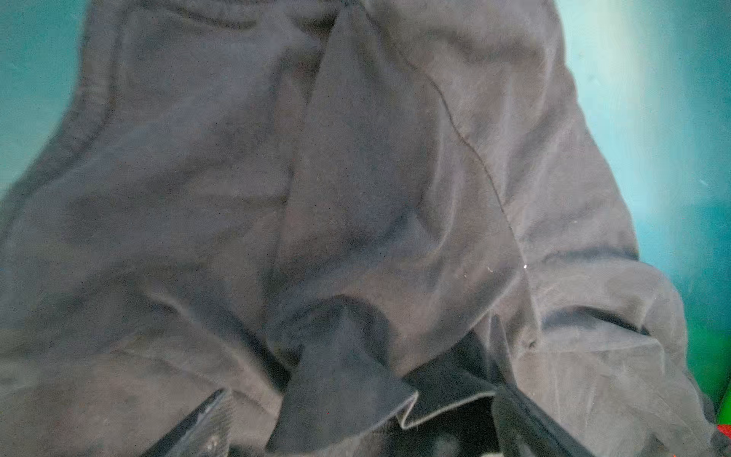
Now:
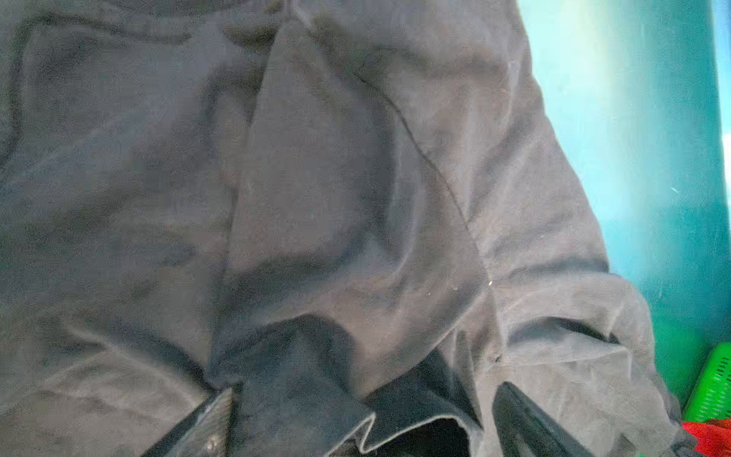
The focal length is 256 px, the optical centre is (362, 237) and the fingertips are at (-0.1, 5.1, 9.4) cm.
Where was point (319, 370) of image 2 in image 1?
[362, 347]
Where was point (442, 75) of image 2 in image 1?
[483, 59]
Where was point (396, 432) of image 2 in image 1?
[436, 409]
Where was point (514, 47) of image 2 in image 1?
[551, 34]
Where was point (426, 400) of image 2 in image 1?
[464, 380]
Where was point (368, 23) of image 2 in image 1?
[420, 6]
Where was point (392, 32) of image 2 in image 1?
[441, 16]
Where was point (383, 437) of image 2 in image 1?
[423, 414]
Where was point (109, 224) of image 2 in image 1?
[186, 191]
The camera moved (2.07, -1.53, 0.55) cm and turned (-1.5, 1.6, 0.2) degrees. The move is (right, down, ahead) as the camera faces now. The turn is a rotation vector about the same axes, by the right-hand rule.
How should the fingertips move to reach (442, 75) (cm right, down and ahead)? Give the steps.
In image 1: (483, 59)
Lens distortion: small
Without the rotation = (483, 59) rotated by (1.5, -1.6, -0.2) degrees = (476, 51)
Disparity in x = 476 - 442 = 34 px
Pixels from centre = 476 - 362 = 114 px
Depth = (focal length · move right - pixels from centre · move ahead) / disparity = (256 · 2.07 - 114 · 0.55) / 34 = (529.92 - 62.7) / 34 = 467.22 / 34 = 13.7 cm
Right of the camera ≈ 4.3 cm
Down from the camera ≈ -8.2 cm
From the fingertips = (right, down, depth) - fingertips = (4.3, -8.2, 13.7) - (-0.1, 5.1, 9.4) = (4.4, -13.3, 4.3) cm
Between the fingers? no
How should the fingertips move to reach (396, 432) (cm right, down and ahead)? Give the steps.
In image 1: (436, 409)
Lens distortion: small
Without the rotation = (436, 409) rotated by (1.5, -1.6, -0.2) degrees = (428, 398)
Disparity in y = 398 - 432 = -34 px
Pixels from centre = 398 - 237 = 161 px
Depth = (focal length · move down - pixels from centre · move ahead) / disparity = (256 · (-1.53) - 161 · 0.55) / (-34) = (-391.68 - 88.55) / (-34) = -480.23 / (-34) = 14.1 cm
Right of the camera ≈ 1.9 cm
Down from the camera ≈ 10.0 cm
From the fingertips = (right, down, depth) - fingertips = (1.9, 10.0, 14.1) - (-0.1, 5.1, 9.4) = (2.0, 4.9, 4.7) cm
Between the fingers? no
